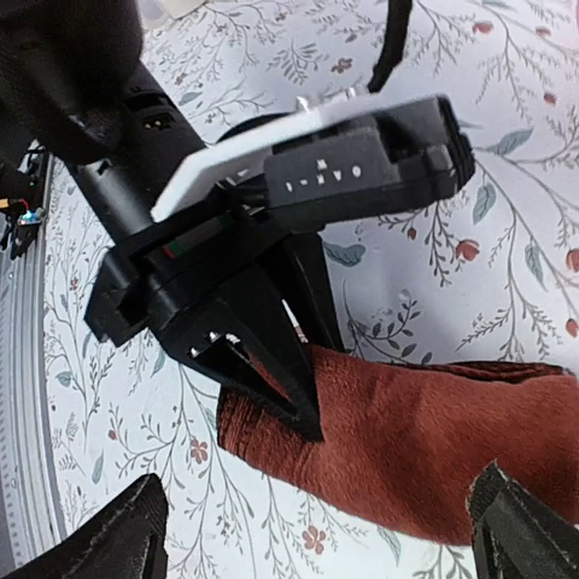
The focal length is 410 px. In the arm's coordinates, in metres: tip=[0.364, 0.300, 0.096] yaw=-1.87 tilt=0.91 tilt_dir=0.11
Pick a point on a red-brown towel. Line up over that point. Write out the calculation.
Red-brown towel: at (410, 433)
Where the gripper would land: (377, 480)
Gap right in the picture ~ 0.013 m
Gap up in the picture ~ 0.016 m
Picture right, in the arm's axes = (cos(yaw), sin(yaw)) = (cos(-1.87), sin(-1.87)) = (-0.295, -0.956)
Picture up, in the arm's axes = (-sin(yaw), cos(yaw)) = (0.956, -0.295)
Move = gap right * picture right + gap up * picture up = 0.013 * (-0.295, -0.956) + 0.016 * (0.956, -0.295) = (0.011, -0.017) m
Goal = tip + move = (0.364, 0.300) + (0.011, -0.017) = (0.375, 0.283) m
Length of the move = sqrt(0.011**2 + (-0.017)**2) = 0.02025 m
Lined up already (within 0.02 m)? 0.02025 >= 0.02, so no
